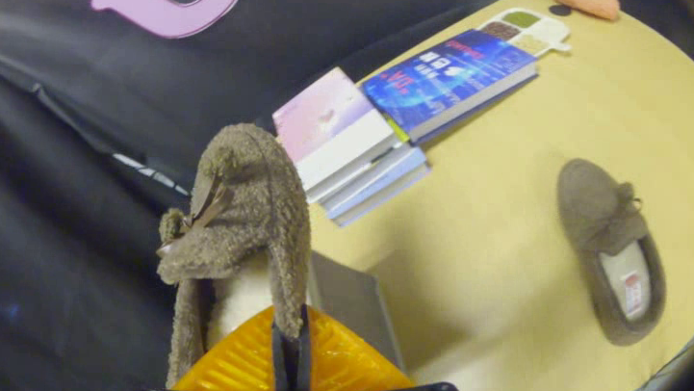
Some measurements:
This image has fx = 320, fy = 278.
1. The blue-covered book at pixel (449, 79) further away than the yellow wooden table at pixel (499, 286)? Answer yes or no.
yes
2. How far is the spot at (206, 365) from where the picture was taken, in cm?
8.4
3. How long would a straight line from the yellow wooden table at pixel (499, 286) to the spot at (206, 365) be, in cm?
33.7
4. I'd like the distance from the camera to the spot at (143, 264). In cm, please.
65.0
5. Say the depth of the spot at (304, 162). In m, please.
0.458
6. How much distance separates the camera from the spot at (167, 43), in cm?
57.9
